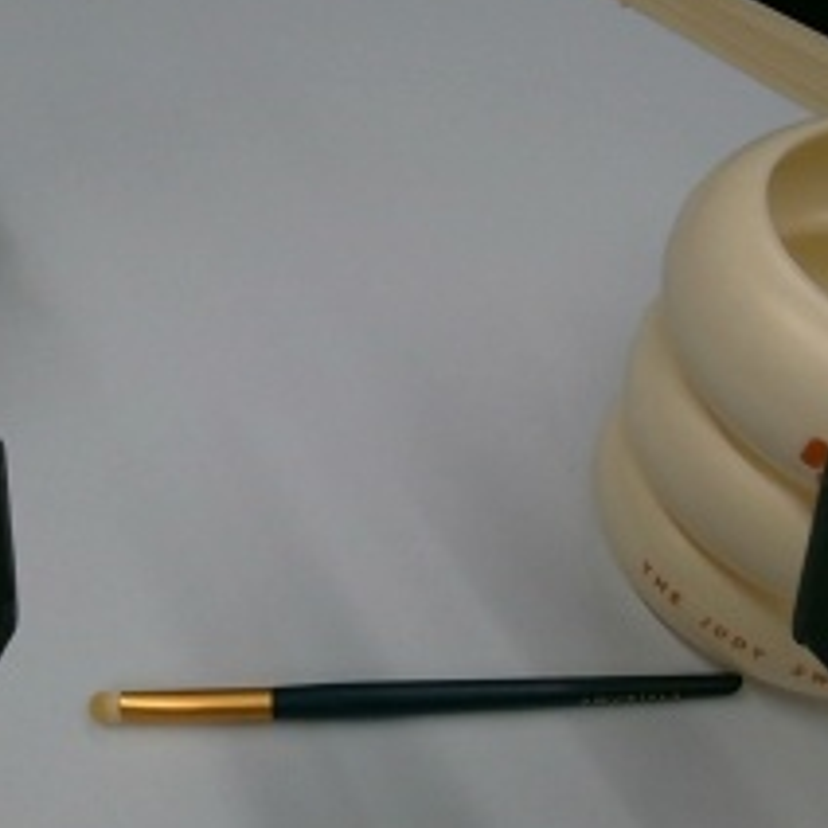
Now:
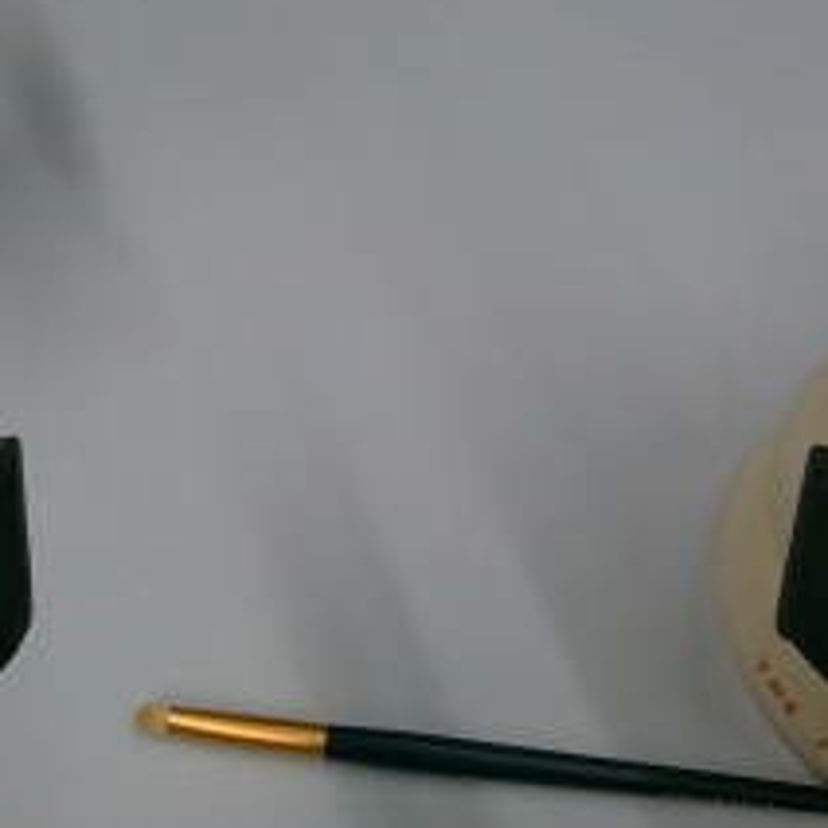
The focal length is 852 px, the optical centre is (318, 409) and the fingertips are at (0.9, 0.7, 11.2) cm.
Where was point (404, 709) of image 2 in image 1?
[338, 664]
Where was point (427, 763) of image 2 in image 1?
[371, 708]
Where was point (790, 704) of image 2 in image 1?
[674, 595]
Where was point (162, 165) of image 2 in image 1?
[65, 234]
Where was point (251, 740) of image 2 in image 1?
[203, 711]
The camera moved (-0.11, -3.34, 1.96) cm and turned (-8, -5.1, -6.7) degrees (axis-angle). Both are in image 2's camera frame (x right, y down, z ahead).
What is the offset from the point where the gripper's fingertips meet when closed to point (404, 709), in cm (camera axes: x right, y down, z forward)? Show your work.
Same point in image 1: (338, 664)
Lens distortion: small
With the camera's turn undone = (338, 664) rotated by (8, 5.1, 6.7) degrees = (390, 545)
Shift in y = 545 - 709 = -164 px
Pixels from centre = 545 - 409 = 136 px
Depth = (focal length * move down - pixels from centre * move ahead) / shift = (852 * (-3.34) - 136 * 1.96) / (-164) = (-2845.68 - 266.56) / (-164) = -3112.24 / (-164) = 19.0 cm
Right of the camera = (x - centre x) * depth / focal length = (404 - 318) * 19.0 / 852 = 1.9 cm
Down from the camera = (y - centre y) * depth / focal length = (709 - 409) * 19.0 / 852 = 6.7 cm
From the fingertips = (right, down, depth) - fingertips = (1.9, 6.7, 19.0) - (0.9, 0.7, 11.2) = (1.0, 6.0, 7.8) cm
Is that point where the fingertips would close? no
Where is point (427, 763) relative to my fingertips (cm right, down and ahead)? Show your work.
Same point in image 1: (371, 708)
Lens distortion: small
With the camera's turn undone = (371, 708) rotated by (8, 5.1, 6.7) degrees = (417, 590)
Shift in y = 590 - 763 = -173 px
Pixels from centre = 590 - 409 = 181 px
Depth = (focal length * move down - pixels from centre * move ahead) / shift = (852 * (-3.34) - 181 * 1.96) / (-173) = (-2845.68 - 354.76) / (-173) = -3200.44 / (-173) = 18.5 cm
Right of the camera = (x - centre x) * depth / focal length = (427 - 318) * 18.5 / 852 = 2.4 cm
Down from the camera = (y - centre y) * depth / focal length = (763 - 409) * 18.5 / 852 = 7.7 cm
From the fingertips = (right, down, depth) - fingertips = (2.4, 7.7, 18.5) - (0.9, 0.7, 11.2) = (1.5, 7.0, 7.3) cm
Is that point where the fingertips would close? no
